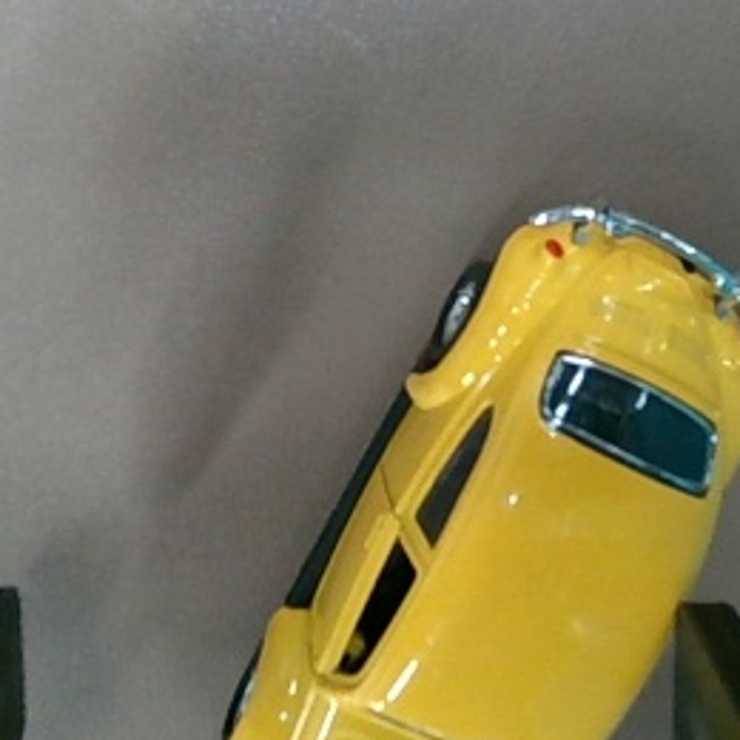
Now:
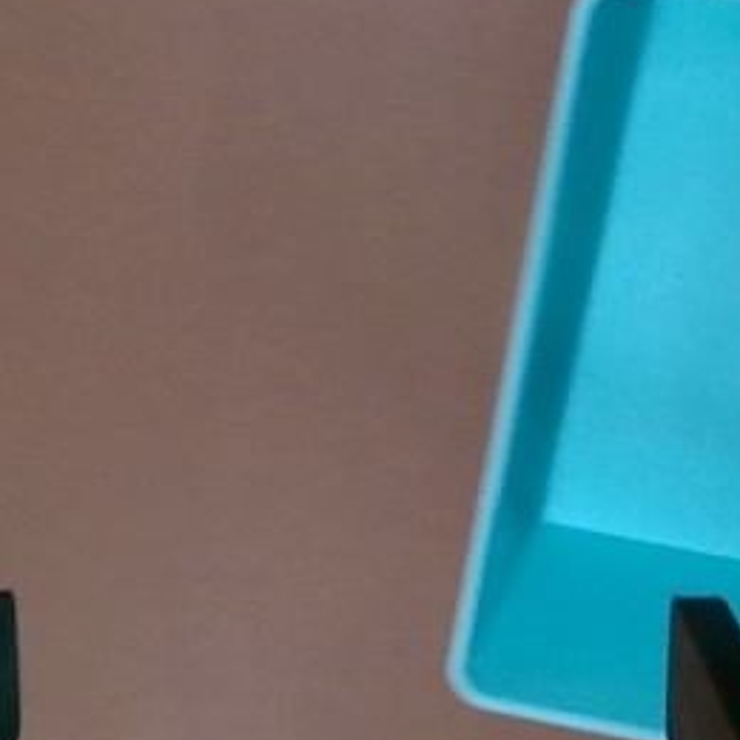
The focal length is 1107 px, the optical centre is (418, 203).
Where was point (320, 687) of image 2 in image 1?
out of view
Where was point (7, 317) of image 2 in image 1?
out of view
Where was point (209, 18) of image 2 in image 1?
out of view
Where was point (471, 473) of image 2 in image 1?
out of view
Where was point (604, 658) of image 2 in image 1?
out of view
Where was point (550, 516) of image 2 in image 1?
out of view
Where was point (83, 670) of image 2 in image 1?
out of view
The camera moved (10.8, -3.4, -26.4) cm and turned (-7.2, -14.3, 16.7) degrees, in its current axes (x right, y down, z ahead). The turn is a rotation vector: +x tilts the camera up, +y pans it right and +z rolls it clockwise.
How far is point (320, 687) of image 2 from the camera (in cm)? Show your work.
Same point in image 1: out of view, so can't triangulate
Estimated depth ~ 47.6 cm
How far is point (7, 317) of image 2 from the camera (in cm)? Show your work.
Same point in image 1: out of view, so can't triangulate
Estimated depth ~ 44.5 cm
